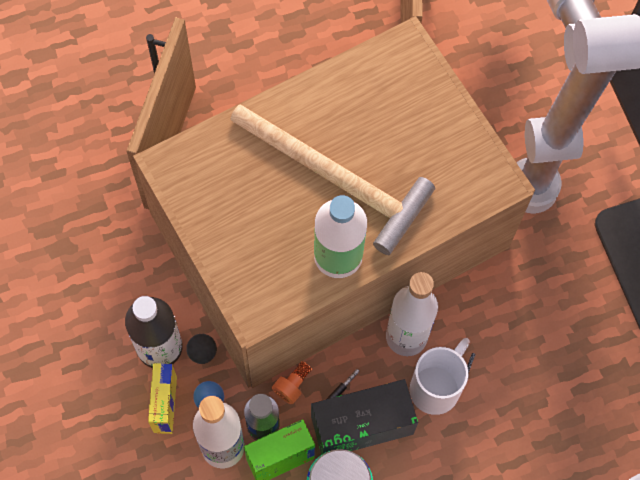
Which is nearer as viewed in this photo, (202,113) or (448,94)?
(448,94)

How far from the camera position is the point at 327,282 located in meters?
1.563

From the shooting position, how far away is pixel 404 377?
68.01 inches

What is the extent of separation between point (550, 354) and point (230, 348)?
0.457 m

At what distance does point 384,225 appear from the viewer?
1592mm

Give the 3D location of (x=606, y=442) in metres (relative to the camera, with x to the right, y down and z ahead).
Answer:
(0.398, 0.282, 1.699)

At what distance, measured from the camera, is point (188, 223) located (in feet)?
5.213

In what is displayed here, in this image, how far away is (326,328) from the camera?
164.9 cm

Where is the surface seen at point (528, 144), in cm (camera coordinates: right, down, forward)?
(28.7, -13.1, 168.0)

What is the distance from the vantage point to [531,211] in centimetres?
181.0

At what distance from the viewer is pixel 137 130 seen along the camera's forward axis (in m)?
1.636

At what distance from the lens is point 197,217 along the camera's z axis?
5.223ft

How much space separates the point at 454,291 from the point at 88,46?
68.7 cm

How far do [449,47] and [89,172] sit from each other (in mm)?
592

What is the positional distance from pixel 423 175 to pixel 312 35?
414 mm

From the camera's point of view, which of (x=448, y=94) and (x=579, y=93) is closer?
(x=579, y=93)

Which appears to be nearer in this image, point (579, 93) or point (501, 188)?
point (579, 93)
